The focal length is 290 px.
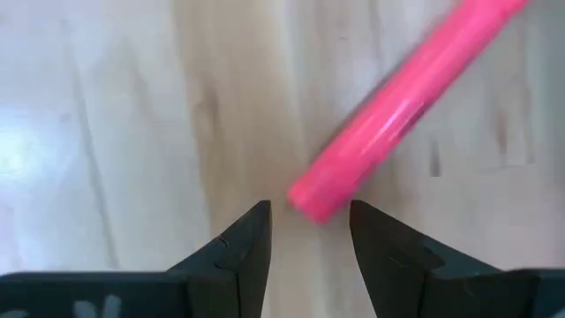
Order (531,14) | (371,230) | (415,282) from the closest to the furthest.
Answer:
1. (415,282)
2. (371,230)
3. (531,14)

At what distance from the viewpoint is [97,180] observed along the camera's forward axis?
0.12 metres

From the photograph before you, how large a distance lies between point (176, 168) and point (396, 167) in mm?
89

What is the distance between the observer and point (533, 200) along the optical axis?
11.3cm

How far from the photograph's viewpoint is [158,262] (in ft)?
0.40

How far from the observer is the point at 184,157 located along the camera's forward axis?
11.6 cm

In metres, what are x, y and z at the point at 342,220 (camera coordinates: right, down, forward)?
(0.024, 0.024, 0.117)

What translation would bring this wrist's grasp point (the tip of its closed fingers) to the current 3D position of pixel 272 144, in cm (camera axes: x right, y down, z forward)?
(-1.5, -2.5, 0.5)

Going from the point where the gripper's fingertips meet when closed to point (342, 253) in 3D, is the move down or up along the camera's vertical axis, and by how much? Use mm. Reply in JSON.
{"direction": "down", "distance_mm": 20}

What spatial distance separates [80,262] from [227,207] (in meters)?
0.07

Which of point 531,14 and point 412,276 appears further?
point 531,14

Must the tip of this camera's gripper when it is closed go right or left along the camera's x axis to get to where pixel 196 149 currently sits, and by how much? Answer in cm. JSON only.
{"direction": "left", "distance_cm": 4.6}

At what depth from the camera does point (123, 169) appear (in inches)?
4.63

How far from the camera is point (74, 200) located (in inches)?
4.73

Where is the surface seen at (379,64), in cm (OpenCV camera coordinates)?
(3.6, -3.7, 10.9)

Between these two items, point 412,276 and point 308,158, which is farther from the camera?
point 308,158

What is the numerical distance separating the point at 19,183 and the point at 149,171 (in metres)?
0.06

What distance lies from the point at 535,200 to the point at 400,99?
72 millimetres

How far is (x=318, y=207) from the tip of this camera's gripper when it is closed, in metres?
0.009

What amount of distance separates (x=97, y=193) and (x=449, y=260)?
12.8cm

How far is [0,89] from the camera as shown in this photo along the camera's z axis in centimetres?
11.5

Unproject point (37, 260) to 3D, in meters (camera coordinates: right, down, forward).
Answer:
(-0.108, 0.044, 0.124)

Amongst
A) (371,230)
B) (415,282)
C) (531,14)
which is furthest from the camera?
(531,14)

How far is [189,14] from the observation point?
0.358 feet

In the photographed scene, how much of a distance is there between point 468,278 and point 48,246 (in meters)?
0.15

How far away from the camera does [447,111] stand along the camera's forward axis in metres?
0.11
